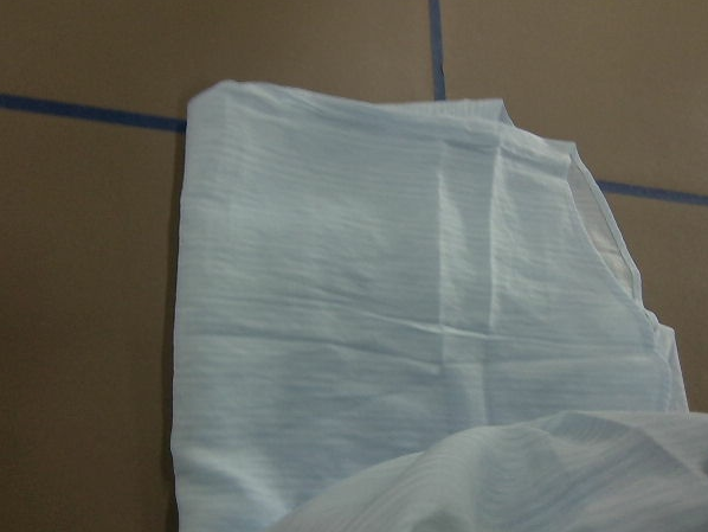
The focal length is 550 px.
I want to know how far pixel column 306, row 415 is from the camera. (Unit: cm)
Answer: 34.2
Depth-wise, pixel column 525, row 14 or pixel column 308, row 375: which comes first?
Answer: pixel column 308, row 375
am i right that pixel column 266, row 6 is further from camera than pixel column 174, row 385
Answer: yes
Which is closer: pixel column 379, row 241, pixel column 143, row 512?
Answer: pixel column 143, row 512
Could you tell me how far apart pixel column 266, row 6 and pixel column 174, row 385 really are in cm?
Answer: 28.8
